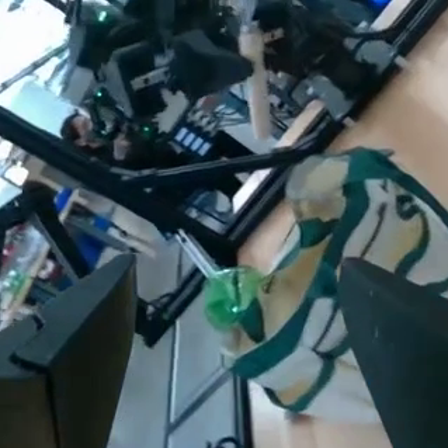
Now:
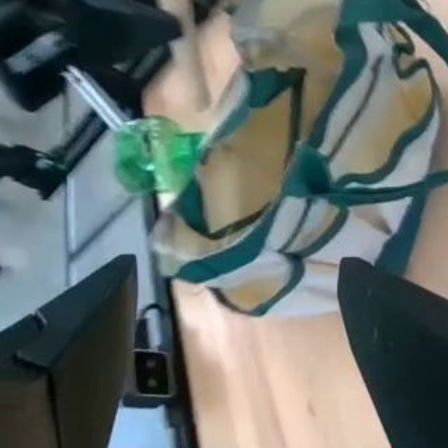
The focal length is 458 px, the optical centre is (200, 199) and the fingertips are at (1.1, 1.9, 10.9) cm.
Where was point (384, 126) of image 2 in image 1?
[390, 253]
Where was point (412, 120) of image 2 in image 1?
[410, 247]
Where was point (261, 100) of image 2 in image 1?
[308, 242]
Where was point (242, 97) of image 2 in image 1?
[295, 241]
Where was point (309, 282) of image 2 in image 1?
[345, 388]
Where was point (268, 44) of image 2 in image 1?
[317, 202]
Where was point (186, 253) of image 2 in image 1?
[242, 350]
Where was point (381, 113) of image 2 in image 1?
[387, 243]
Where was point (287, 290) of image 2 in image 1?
[321, 384]
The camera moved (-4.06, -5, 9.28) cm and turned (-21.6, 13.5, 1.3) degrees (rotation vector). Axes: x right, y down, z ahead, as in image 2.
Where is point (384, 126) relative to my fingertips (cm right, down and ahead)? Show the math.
Same point in image 1: (390, 253)
Lens distortion: small
Corrected for the turn = (390, 253) rotated by (21.6, -13.5, -1.3) degrees = (274, 76)
Parallax in x = 274 - 384 = -110 px
Pixels from centre = 274 - 200 = 74 px
Depth = (focal length × move right - pixels from centre × move ahead) / parallax = (458 × (-4.06) - 74 × 9.28) / (-110) = (-1859.48 - 686.72) / (-110) = -2546.2 / (-110) = 23.1 cm
Right of the camera = (x - centre x) × depth / focal length = (384 - 200) × 23.1 / 458 = 9.3 cm
Down from the camera = (y - centre y) × depth / focal length = (126 - 199) × 23.1 / 458 = -3.7 cm
Offset = (right, down, depth) - fingertips = (9.3, -3.7, 23.1) - (1.1, 1.9, 10.9) = (8.2, -5.6, 12.2) cm
Is that point where the fingertips would close? no
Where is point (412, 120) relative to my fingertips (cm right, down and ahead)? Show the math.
Same point in image 1: (410, 247)
Lens distortion: small
Corrected for the turn = (410, 247) rotated by (21.6, -13.5, -1.3) degrees = (293, 70)
Parallax in x = 293 - 412 = -119 px
Pixels from centre = 293 - 200 = 93 px
Depth = (focal length × move right - pixels from centre × move ahead) / parallax = (458 × (-4.06) - 93 × 9.28) / (-119) = (-1859.48 - 863.04) / (-119) = -2722.52 / (-119) = 22.9 cm
Right of the camera = (x - centre x) × depth / focal length = (412 - 200) × 22.9 / 458 = 10.6 cm
Down from the camera = (y - centre y) × depth / focal length = (120 - 199) × 22.9 / 458 = -3.9 cm
Offset = (right, down, depth) - fingertips = (10.6, -3.9, 22.9) - (1.1, 1.9, 10.9) = (9.5, -5.8, 12.0) cm
Is that point where the fingertips would close? no
